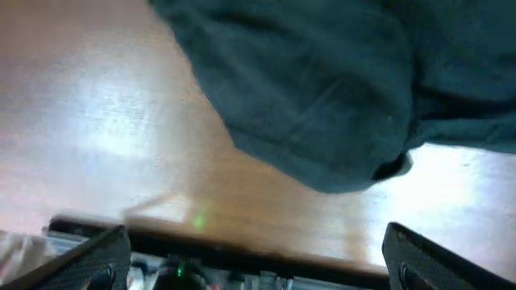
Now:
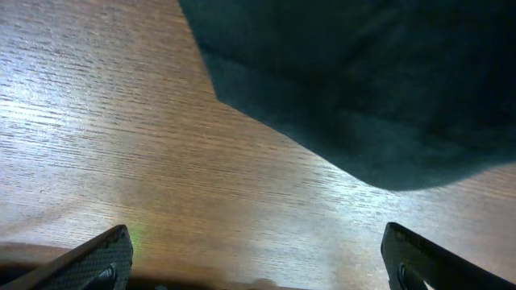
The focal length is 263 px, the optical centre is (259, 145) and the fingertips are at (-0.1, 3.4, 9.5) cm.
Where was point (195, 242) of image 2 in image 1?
[236, 220]
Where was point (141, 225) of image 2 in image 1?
[204, 208]
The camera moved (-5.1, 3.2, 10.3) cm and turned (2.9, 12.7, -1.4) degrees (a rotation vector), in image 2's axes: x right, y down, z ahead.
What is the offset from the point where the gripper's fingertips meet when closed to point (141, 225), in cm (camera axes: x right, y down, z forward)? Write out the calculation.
Same point in image 1: (204, 208)
Lens distortion: small
With the camera's turn undone = (204, 208) rotated by (-2.9, -12.7, 1.4) degrees = (136, 226)
Disparity in x = 136 - 141 = -5 px, too small to triangulate
Estimated depth ≈ 17.1 cm
Right of the camera = (x - centre x) × depth / focal length = (141 - 259) × 17.1 / 263 = -7.7 cm
Down from the camera = (y - centre y) × depth / focal length = (225 - 145) × 17.1 / 263 = 5.2 cm
From the fingertips = (right, down, depth) - fingertips = (-7.7, 5.2, 17.1) - (-0.1, 3.4, 9.5) = (-7.6, 1.8, 7.6) cm
Between the fingers? no
